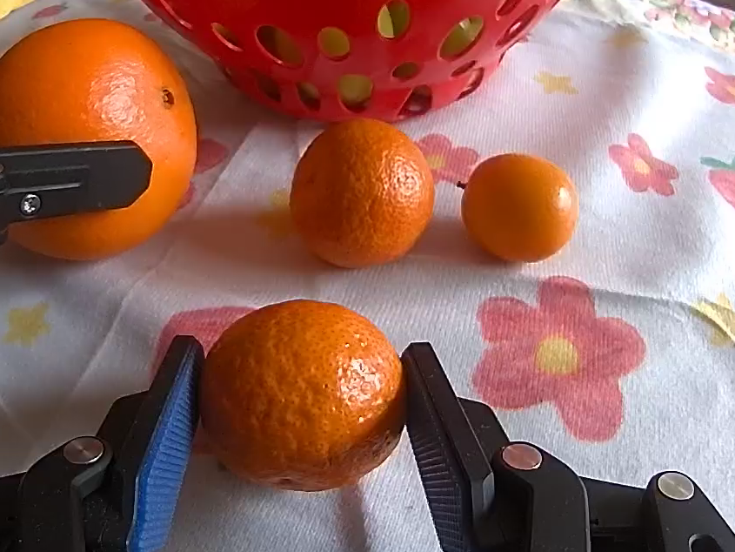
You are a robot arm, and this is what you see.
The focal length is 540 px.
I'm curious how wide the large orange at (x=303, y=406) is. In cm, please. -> 4.1
